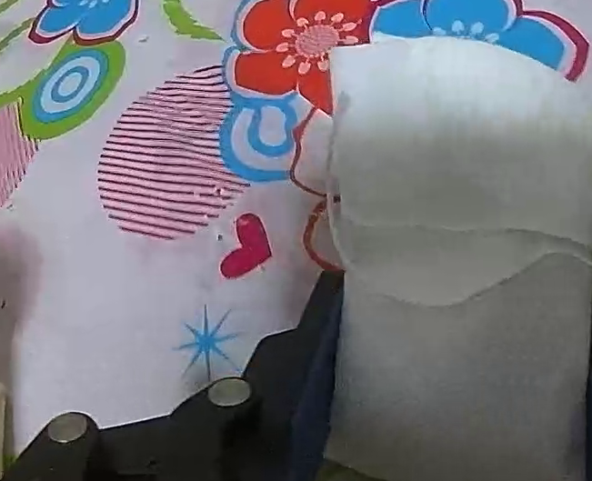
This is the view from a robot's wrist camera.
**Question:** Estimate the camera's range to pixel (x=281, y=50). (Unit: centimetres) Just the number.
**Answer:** 18.1

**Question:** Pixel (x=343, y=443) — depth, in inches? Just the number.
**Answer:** 3.9

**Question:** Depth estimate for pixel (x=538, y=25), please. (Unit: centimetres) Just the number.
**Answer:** 16.0

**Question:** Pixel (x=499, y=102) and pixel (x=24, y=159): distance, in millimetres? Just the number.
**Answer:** 169

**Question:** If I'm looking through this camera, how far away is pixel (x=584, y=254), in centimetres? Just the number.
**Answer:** 8.8

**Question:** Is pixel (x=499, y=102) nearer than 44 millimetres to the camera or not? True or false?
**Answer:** False.

